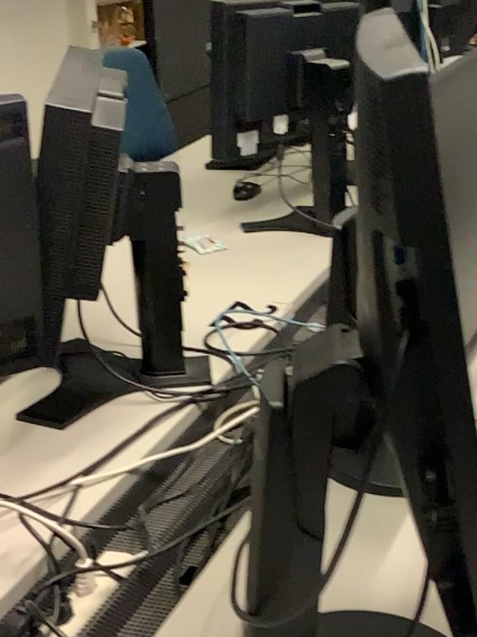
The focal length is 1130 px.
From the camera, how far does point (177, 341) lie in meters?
1.86

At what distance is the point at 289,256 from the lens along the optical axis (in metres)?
2.44

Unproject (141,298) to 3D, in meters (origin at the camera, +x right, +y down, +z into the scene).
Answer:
(-0.15, -0.03, 1.78)

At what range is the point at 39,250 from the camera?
1.46 metres

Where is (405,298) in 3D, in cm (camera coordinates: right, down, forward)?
(12, -1, 82)

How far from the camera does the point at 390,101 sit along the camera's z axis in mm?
719

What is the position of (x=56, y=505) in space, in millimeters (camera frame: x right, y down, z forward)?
(-233, 239, 1466)

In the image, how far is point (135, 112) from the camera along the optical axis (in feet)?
5.73

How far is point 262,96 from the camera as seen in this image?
2.56 metres

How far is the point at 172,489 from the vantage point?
1.59m

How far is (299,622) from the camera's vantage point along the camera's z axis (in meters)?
1.05

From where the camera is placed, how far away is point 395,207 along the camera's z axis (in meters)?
0.77
